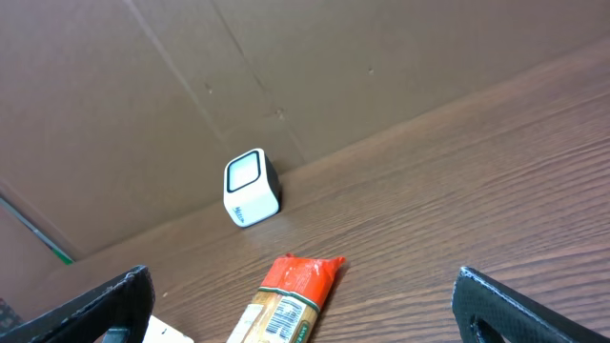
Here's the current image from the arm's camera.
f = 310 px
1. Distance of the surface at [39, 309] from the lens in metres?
Around 0.729 m
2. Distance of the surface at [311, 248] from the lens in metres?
Around 0.416 m
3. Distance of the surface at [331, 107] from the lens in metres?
Around 0.610 m
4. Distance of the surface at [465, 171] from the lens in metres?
Around 0.392 m
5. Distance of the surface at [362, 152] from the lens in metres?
Around 0.579 m
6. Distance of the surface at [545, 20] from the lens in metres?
Around 0.496 m
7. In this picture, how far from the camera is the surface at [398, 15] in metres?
Around 0.518 m
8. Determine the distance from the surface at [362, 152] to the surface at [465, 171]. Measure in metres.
Around 0.213 m
